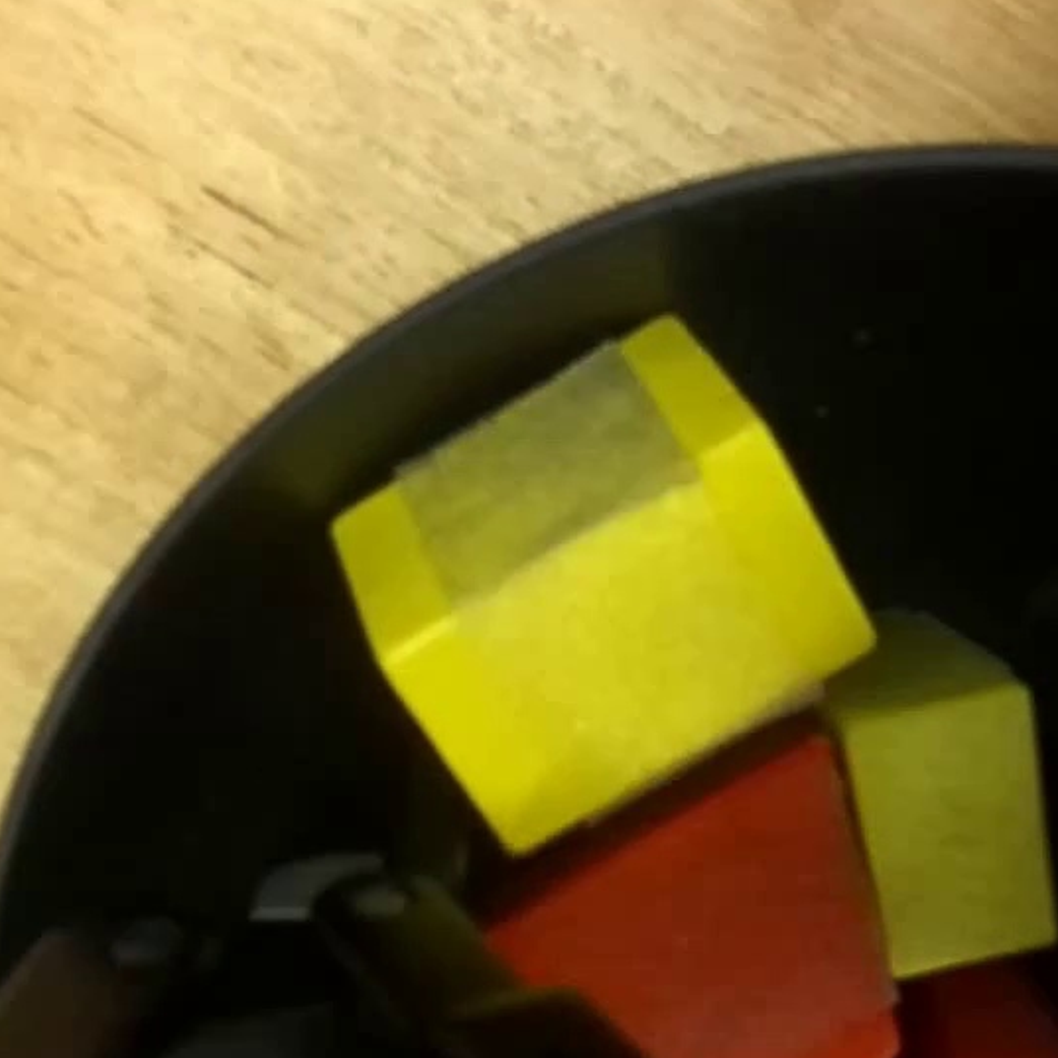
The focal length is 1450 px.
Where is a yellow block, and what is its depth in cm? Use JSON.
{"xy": [932, 712], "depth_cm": 14.0}
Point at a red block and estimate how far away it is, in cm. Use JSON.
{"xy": [696, 919], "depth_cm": 14.2}
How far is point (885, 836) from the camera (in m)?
0.14
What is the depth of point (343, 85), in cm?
17.7
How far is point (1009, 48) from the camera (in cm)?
17.2
